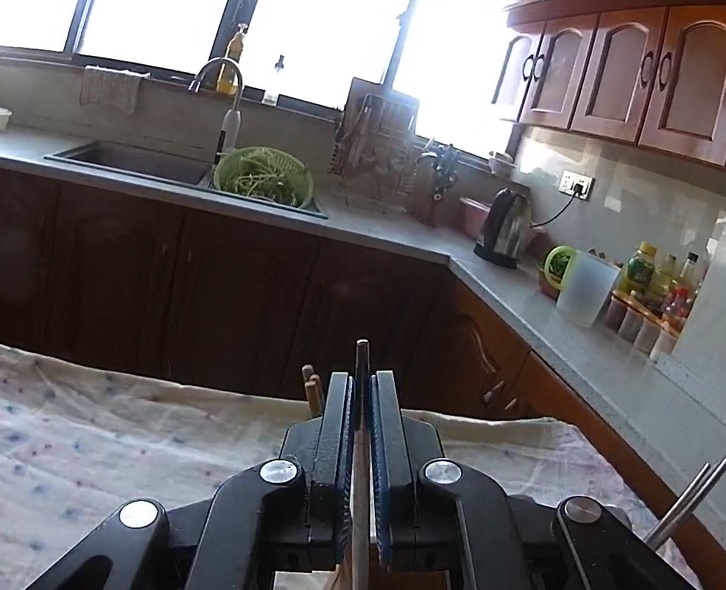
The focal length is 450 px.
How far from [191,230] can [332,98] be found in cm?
94.1

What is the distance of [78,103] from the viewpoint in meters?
1.306

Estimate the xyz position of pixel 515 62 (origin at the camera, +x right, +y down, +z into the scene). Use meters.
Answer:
(0.595, -0.889, 1.526)

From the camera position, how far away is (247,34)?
1496 mm

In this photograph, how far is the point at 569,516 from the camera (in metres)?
0.069

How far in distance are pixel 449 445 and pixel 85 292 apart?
1027 millimetres

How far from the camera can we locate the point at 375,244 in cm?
119.4

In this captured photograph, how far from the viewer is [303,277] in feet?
3.886

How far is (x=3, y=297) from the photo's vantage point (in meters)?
0.999

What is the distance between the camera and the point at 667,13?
820 millimetres

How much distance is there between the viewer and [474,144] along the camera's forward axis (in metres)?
1.906

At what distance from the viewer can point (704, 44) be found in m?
0.728

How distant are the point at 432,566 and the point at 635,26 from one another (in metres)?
1.397

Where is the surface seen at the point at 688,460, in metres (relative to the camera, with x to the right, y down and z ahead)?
(0.483, 0.254, 0.516)

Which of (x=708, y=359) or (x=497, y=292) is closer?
(x=708, y=359)

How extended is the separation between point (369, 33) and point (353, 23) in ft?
0.273

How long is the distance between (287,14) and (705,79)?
1.489 m

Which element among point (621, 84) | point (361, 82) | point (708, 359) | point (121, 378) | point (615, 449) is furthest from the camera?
point (361, 82)

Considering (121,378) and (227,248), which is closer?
(121,378)

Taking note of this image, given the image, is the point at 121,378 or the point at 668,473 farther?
the point at 668,473

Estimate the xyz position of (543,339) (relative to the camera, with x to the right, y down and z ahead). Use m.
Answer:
(0.348, 0.088, 0.830)

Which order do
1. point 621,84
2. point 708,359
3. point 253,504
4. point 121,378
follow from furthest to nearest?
point 621,84 > point 708,359 > point 121,378 > point 253,504

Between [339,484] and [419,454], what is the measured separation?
0.020m
